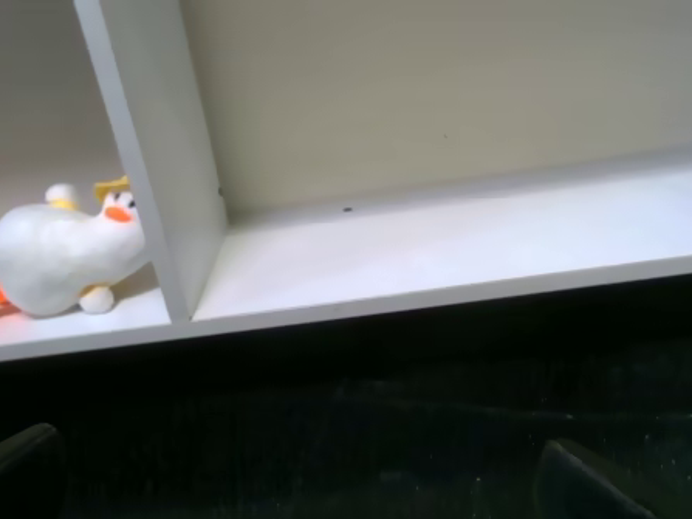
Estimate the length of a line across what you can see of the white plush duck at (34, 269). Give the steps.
Actual size ≈ 7.4 cm
Opposite edges: (26, 206), (41, 315)
Size in the image = √((41 − 26)² + (315 − 206)²) = 110 px
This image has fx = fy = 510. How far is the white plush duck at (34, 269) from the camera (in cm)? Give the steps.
Distance from the camera = focal length × actual size / size in the image = 510 × 7.4 / 110 = 34.3 cm
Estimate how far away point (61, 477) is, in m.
0.094
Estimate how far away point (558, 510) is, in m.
0.092
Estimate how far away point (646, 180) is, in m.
0.423
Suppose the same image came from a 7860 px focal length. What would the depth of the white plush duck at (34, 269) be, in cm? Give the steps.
Distance from the camera = focal length × actual size / size in the image = 7860 × 7.4 / 110 = 528.8 cm
